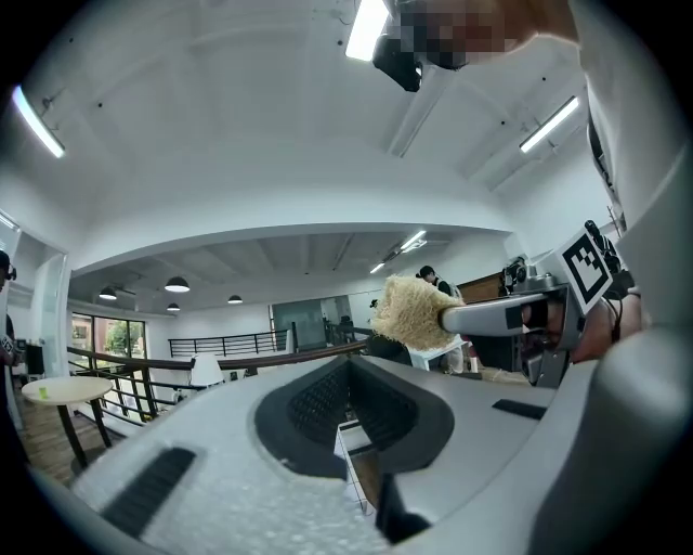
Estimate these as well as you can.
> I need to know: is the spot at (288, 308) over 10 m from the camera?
No.
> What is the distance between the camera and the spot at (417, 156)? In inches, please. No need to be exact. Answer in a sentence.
From the viewpoint of this photo, the spot at (417, 156) is 93 in away.
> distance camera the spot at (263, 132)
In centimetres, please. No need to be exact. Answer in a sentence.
From the viewpoint of this photo, the spot at (263, 132) is 173 cm away.
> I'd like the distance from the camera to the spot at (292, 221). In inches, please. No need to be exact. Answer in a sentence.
Seen from the camera, the spot at (292, 221) lies at a depth of 60 in.
